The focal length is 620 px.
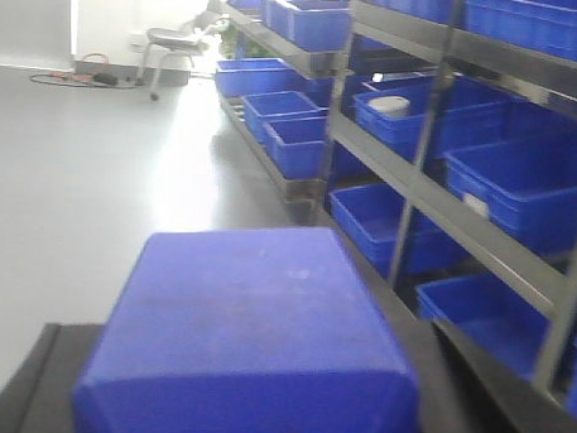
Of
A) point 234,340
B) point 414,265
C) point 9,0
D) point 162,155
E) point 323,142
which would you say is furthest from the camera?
point 9,0

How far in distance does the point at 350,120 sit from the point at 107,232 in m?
0.954

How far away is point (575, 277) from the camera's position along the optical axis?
1.205m

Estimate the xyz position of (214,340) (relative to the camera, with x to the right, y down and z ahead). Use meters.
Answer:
(-0.010, 0.016, 0.081)

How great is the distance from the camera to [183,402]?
0.072 m

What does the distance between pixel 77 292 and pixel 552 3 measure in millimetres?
1526

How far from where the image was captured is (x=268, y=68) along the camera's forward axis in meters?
3.449

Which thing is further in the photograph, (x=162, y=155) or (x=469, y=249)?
(x=162, y=155)

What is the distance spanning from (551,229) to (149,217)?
1459mm

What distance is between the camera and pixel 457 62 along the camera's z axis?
163.2 cm

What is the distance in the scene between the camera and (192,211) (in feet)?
8.124

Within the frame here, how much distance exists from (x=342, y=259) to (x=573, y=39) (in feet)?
4.319

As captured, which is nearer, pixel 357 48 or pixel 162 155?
pixel 357 48

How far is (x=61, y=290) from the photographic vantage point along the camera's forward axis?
186.9 cm

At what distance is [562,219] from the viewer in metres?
1.442

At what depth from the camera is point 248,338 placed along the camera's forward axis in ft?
0.267

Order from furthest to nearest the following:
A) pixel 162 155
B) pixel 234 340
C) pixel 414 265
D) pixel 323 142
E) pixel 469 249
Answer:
pixel 162 155
pixel 323 142
pixel 414 265
pixel 469 249
pixel 234 340

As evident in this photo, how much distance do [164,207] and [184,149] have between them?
2.340 feet

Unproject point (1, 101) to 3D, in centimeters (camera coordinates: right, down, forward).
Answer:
(-160.3, -64.4, 338.8)

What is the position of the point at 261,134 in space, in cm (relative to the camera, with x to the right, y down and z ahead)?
(-11.9, -36.7, 276.3)

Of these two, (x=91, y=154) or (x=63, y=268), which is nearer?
(x=63, y=268)

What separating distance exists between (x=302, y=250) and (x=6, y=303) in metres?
1.872

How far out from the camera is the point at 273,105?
9.847ft
